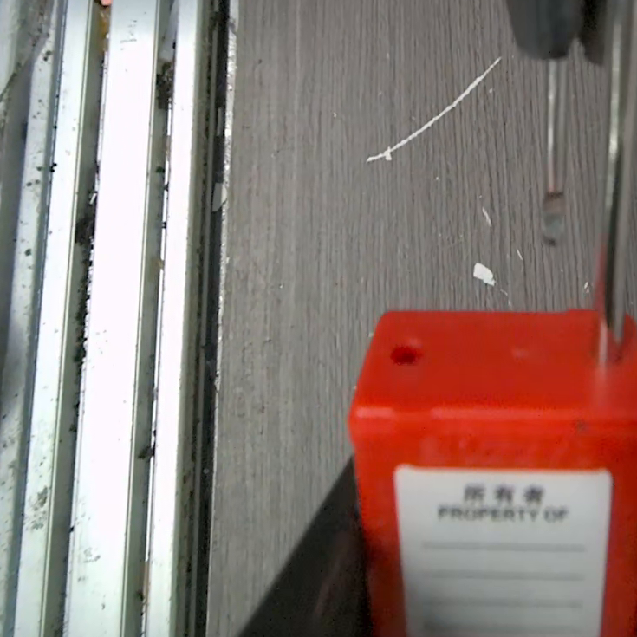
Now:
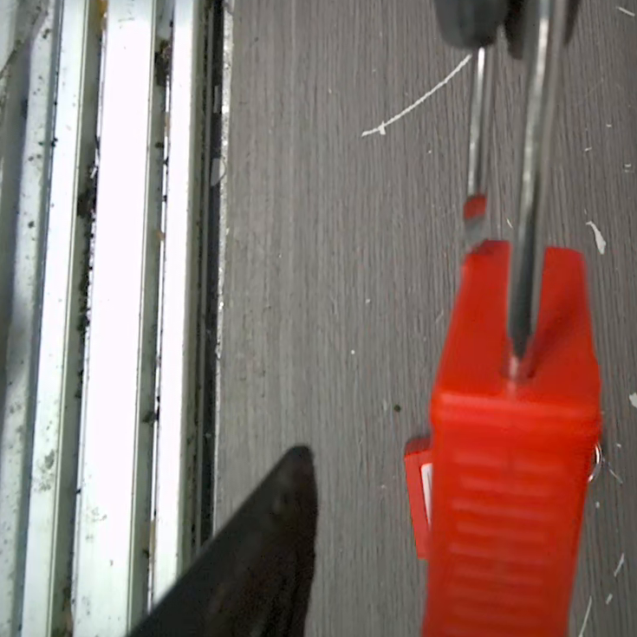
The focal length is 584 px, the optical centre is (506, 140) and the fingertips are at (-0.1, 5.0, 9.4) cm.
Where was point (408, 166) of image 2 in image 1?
[415, 193]
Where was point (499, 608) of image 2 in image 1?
out of view
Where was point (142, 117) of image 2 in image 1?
[143, 141]
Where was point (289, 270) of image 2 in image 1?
[290, 302]
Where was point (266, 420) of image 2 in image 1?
[264, 458]
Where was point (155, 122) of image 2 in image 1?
[156, 146]
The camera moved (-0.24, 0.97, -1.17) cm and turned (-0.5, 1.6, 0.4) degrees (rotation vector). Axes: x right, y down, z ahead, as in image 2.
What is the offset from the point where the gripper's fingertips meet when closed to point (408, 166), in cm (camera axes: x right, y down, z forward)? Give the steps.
Same point in image 1: (415, 193)
Lens distortion: small, but non-square pixels can throw off triangulation
Depth ≈ 28.4 cm
Right of the camera = (x - centre x) × depth / focal length = (408 - 506) × 28.4 / 584 = -4.8 cm
Down from the camera = (y - centre y) × depth / focal length = (166 - 140) × 28.4 / 584 = 1.3 cm
Offset = (right, down, depth) - fingertips = (-4.8, 1.3, 28.4) - (-0.1, 5.0, 9.4) = (-4.7, -3.7, 19.0) cm
Between the fingers? no
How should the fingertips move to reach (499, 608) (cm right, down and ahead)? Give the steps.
Same point in image 1: out of view, so can't triangulate
Depth ≈ 7.6 cm
Right of the camera ≈ -0.1 cm
Down from the camera ≈ 5.7 cm
Offset = (right, down, depth) - fingertips = (-0.1, 5.7, 7.6) - (-0.1, 5.0, 9.4) = (0.0, 0.7, -1.8) cm
Between the fingers? yes
